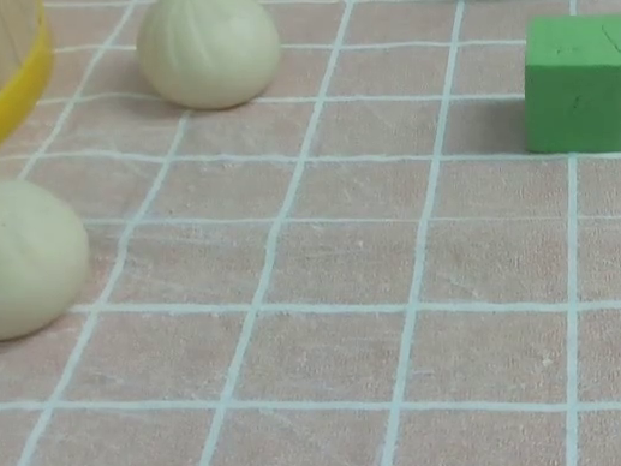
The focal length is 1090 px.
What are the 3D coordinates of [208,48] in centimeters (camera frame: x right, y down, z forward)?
(-3.6, -6.6, 41.4)

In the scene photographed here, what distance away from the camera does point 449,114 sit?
40.6cm

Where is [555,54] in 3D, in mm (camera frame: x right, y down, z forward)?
(81, -60, 363)

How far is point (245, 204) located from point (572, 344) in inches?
5.09

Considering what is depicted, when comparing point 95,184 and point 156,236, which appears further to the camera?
point 95,184

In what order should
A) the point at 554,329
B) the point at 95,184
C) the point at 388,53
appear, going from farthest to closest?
1. the point at 388,53
2. the point at 95,184
3. the point at 554,329

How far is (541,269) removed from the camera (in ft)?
1.082

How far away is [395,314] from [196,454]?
72 mm

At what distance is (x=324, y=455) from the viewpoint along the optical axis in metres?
0.286

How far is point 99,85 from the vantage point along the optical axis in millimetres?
456

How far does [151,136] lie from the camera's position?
42.2 centimetres

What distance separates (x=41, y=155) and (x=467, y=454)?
215 millimetres

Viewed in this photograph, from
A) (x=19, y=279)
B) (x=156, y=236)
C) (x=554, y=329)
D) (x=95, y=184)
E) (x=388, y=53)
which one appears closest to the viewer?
(x=554, y=329)

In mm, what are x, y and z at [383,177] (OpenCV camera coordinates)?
(25, -19, 381)

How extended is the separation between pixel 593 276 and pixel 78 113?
0.216 m

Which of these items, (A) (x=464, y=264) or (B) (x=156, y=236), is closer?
(A) (x=464, y=264)

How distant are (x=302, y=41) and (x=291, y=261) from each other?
0.142 m

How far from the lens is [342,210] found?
36.9 cm

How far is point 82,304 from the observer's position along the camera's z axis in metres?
0.353

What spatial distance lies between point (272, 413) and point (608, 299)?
104 mm

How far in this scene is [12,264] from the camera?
12.99 inches

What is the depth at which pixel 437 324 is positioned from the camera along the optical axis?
318mm

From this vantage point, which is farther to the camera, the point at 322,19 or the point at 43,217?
the point at 322,19
